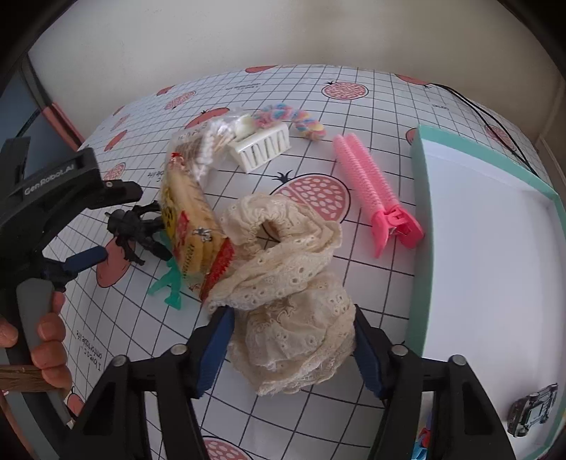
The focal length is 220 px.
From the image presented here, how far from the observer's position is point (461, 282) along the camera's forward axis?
4.55 inches

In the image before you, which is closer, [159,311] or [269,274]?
[269,274]

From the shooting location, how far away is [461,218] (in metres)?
0.134

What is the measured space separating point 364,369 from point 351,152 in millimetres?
147

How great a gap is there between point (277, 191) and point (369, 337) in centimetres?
13.2

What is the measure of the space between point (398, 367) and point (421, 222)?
0.103 metres

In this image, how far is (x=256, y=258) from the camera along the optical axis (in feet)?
0.344

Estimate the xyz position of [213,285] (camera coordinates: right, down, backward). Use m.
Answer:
(-0.040, 0.019, -0.114)

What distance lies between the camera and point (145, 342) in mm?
137

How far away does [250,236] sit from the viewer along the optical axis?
0.126m

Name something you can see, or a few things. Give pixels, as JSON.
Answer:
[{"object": "cream lace cloth", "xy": [286, 293]}]

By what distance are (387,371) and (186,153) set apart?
20.0 cm

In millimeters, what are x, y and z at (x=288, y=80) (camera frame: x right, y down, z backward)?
(4, -277, -277)

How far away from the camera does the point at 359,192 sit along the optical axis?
5.62 inches

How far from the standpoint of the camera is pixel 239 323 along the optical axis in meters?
0.112

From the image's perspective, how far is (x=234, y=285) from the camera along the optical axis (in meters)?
0.102

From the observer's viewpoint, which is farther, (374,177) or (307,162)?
(307,162)

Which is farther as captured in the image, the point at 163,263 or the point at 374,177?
the point at 163,263
